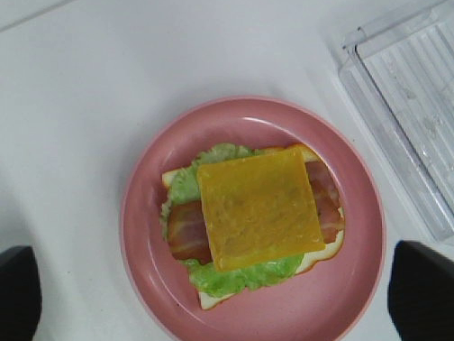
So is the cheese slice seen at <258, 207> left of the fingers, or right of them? Should be right.
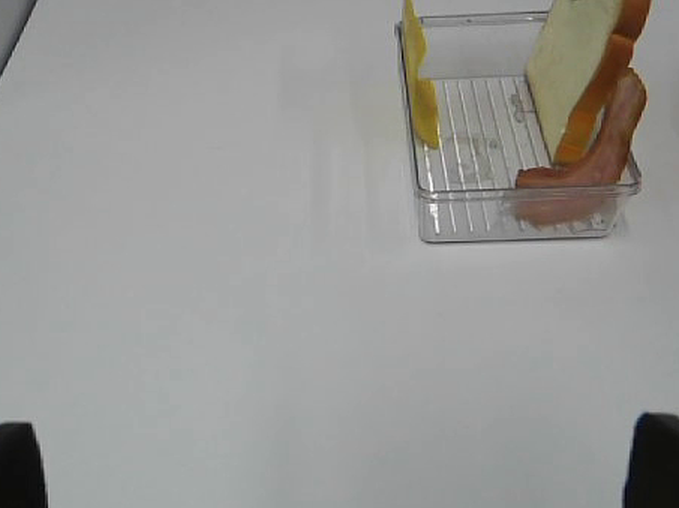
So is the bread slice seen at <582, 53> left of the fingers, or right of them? Should be right.
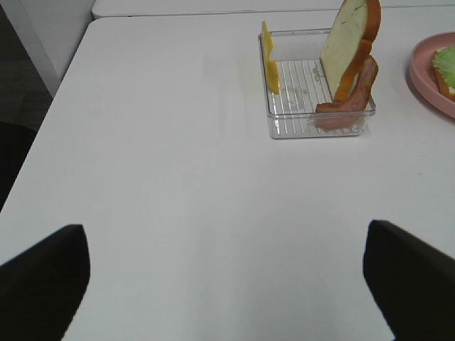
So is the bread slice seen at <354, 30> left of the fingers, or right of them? Should be right.
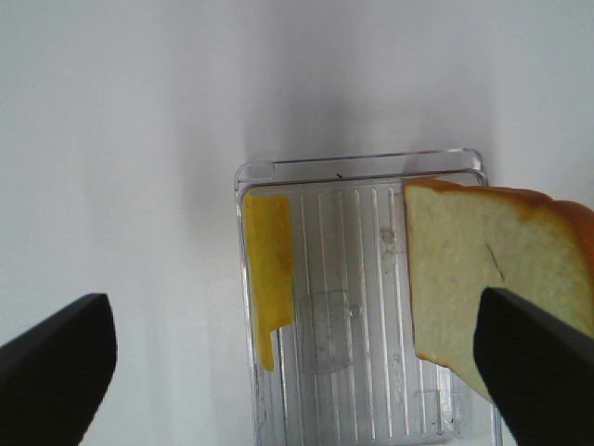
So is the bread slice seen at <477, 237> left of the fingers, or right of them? Should be right.
